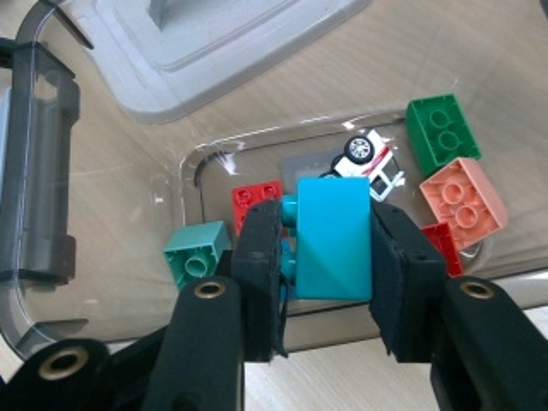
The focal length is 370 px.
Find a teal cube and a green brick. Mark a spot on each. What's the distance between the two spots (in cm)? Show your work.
Teal cube: pixel (196, 256), depth ~ 21.8 cm
Green brick: pixel (440, 129), depth ~ 23.6 cm
Gap in the image plane ~ 17.0 cm
Depth gap = 23.6 - 21.8 = 1.8 cm
Distance = sqrt(gap in the image plane**2 + depth gap**2) = sqrt(17.0**2 + 1.8**2) = 17.1 cm
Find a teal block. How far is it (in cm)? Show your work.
Pixel: (334, 233)
Edge pixels: (330, 178), (330, 298)
Span in the image = 298 - 178 = 120 px
Actual span ~ 3.1 cm
Distance from the camera = focal length * actual span / span in the image = 370 * 3.1 / 120 = 9.6 cm
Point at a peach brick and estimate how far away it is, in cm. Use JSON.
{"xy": [463, 192], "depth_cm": 21.9}
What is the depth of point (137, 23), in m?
0.306
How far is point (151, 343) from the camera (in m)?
0.066
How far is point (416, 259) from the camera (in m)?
0.074
